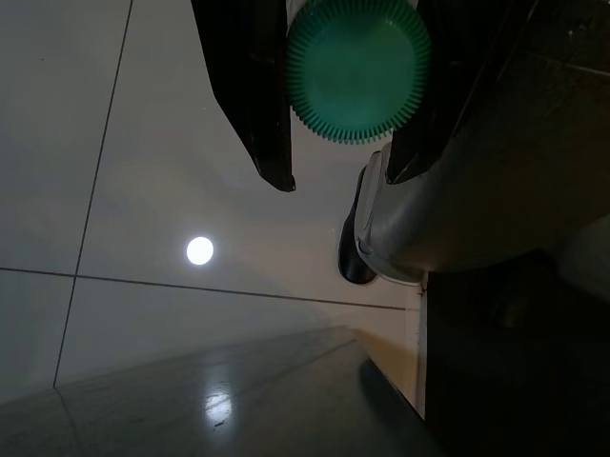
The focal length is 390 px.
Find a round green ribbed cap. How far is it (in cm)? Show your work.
Pixel: (356, 52)
Endpoints: (285, 71), (427, 71)
Size in pixels = 427 - 285 = 142 px
Actual size ≈ 2.9 cm
Depth = focal length * actual size / size in pixels = 390 * 2.9 / 142 = 8.0 cm
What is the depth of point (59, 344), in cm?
60.6
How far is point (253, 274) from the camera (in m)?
0.628
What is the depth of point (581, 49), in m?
0.082
